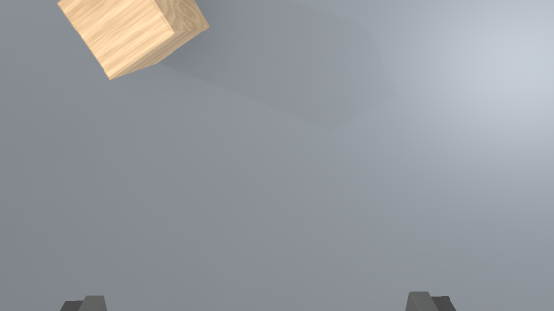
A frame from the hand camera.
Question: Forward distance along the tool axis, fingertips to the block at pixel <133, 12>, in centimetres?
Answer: Roughly 9.8 centimetres.

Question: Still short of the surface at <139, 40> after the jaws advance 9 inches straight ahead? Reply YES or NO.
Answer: NO.

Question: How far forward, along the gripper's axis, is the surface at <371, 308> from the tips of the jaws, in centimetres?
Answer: Roughly 12.1 centimetres.

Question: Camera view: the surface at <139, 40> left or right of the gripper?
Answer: Left.

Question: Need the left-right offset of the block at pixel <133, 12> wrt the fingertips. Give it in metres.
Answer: 0.056 metres to the left.

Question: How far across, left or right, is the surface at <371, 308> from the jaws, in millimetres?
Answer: 86 millimetres to the right.

